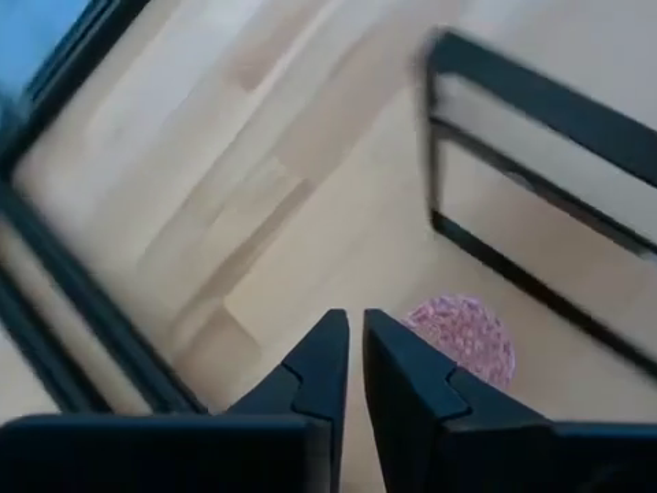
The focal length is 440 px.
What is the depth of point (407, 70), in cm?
31.0
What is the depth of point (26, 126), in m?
0.39
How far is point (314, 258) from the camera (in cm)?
30.4
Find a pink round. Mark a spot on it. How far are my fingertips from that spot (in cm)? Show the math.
Where the fingertips would meet: at (351, 328), depth ≈ 11.0 cm
Pink round: at (459, 336), depth ≈ 22.8 cm
Forward = object depth − fingertip depth = 22.8 − 11.0 = 11.8 cm
Right of the fingertips ≈ 6.7 cm
Down from the fingertips ≈ 2.5 cm
Total distance = √(forward² + right² + down²) = √(11.8² + 6.7² + 2.5²) = 13.8 cm
